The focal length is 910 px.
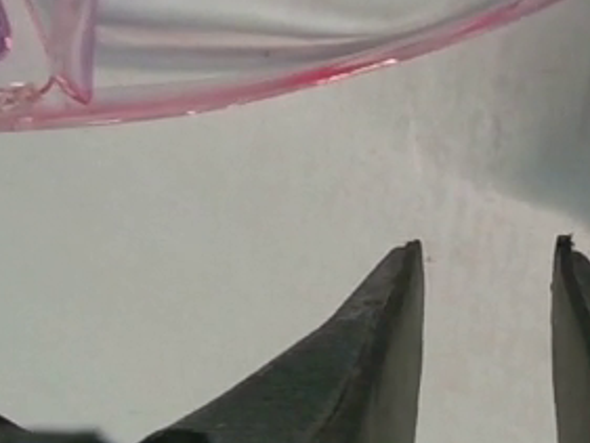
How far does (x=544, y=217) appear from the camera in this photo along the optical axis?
0.16m

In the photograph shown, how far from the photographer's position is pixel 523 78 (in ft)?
0.49

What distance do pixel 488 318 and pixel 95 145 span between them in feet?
0.34

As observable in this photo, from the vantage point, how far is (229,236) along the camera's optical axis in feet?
0.69

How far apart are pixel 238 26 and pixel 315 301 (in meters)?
0.06

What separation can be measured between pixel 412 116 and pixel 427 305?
0.04 m

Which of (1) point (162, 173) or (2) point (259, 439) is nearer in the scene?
(2) point (259, 439)

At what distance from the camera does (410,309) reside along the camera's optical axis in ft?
0.42

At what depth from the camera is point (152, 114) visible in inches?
8.20

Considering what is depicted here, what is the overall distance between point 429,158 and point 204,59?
0.175 ft

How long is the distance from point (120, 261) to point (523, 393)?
0.352ft

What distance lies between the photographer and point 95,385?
0.877 ft

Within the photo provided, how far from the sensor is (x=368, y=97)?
17.1 cm

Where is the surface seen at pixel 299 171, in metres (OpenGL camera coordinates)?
(0.002, 0.010, -0.189)

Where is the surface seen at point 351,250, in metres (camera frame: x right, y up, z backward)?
(0.012, -0.006, -0.190)

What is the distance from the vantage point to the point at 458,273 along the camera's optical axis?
175mm

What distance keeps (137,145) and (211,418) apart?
0.446ft

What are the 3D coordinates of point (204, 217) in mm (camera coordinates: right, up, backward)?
(-19, 1, -212)

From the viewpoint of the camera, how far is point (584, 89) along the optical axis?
0.14 m
